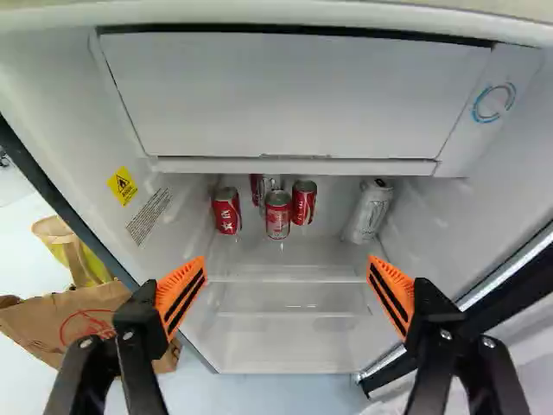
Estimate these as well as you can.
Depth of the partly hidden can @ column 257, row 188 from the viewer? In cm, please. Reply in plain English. Roughly 48.6 cm.
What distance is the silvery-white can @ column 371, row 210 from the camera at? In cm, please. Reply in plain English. About 40.4 cm from the camera.
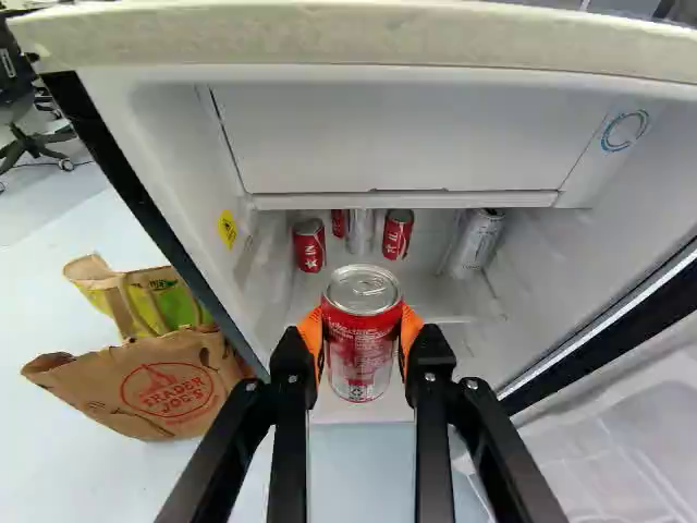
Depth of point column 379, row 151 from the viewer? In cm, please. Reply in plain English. Roughly 23.3 cm.
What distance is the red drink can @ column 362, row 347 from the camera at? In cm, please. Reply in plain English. About 17.3 cm from the camera.
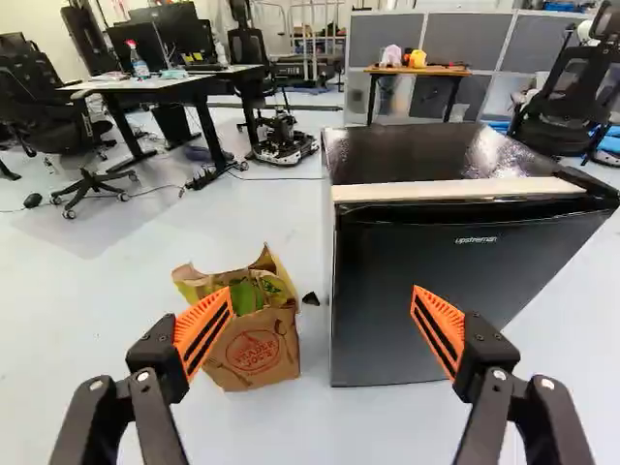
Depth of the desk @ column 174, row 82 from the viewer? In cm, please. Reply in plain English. Roughly 132.4 cm.
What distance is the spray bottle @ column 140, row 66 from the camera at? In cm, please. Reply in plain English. About 148.0 cm from the camera.
